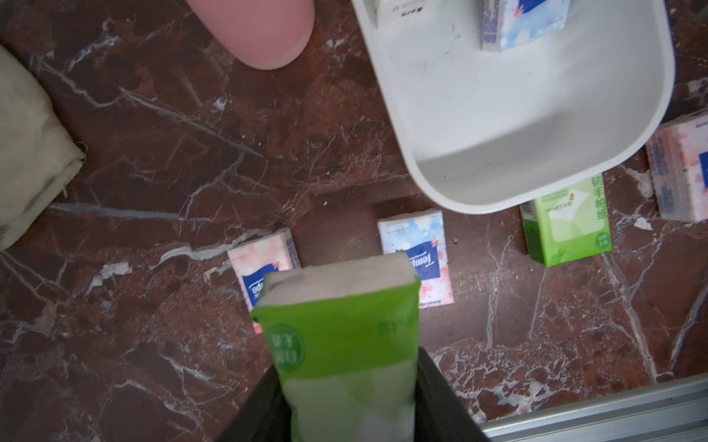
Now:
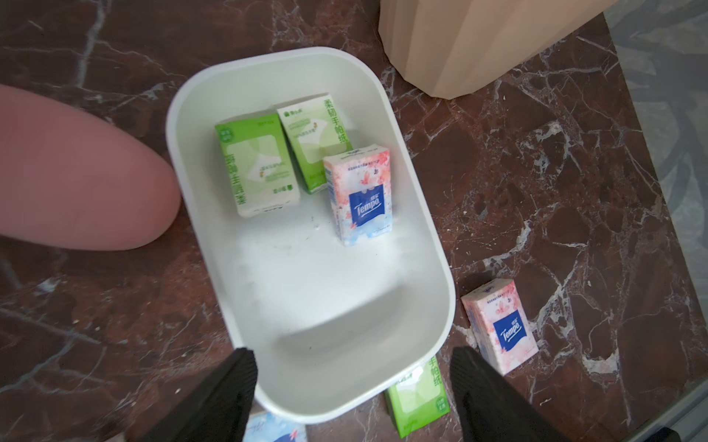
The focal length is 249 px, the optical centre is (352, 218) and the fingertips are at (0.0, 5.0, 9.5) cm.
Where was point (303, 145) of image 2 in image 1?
out of view
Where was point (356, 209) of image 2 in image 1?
out of view
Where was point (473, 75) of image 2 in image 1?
out of view
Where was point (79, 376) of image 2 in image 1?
[252, 182]
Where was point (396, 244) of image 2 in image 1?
[559, 57]
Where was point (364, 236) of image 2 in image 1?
[526, 34]
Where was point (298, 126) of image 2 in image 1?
out of view
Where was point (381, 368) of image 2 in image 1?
[544, 177]
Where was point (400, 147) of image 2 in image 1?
out of view
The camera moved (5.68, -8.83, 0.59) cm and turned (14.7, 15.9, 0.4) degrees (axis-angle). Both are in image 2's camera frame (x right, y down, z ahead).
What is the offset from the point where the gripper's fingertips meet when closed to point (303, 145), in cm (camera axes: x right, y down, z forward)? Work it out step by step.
Same point in image 1: out of view, so can't triangulate
Depth ≈ 21.8 cm
Right of the camera ≈ -4.3 cm
Down from the camera ≈ -6.0 cm
From the fingertips = (right, down, depth) − fingertips = (-4.3, -6.0, 21.8) − (0.0, 5.0, 9.5) = (-4.3, -11.0, 12.3) cm
Would closing now pinch that exact spot? no
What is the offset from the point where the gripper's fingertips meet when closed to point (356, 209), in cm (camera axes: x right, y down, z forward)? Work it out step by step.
Same point in image 1: out of view, so can't triangulate
Depth ≈ 21.2 cm
Right of the camera = (x − centre x) × depth ÷ focal length = (356 − 352) × 21.2 ÷ 249 = 0.3 cm
Down from the camera = (y − centre y) × depth ÷ focal length = (209 − 218) × 21.2 ÷ 249 = -0.8 cm
From the fingertips = (right, down, depth) − fingertips = (0.3, -0.8, 21.2) − (0.0, 5.0, 9.5) = (0.3, -5.8, 11.7) cm
Would closing now pinch that exact spot? no
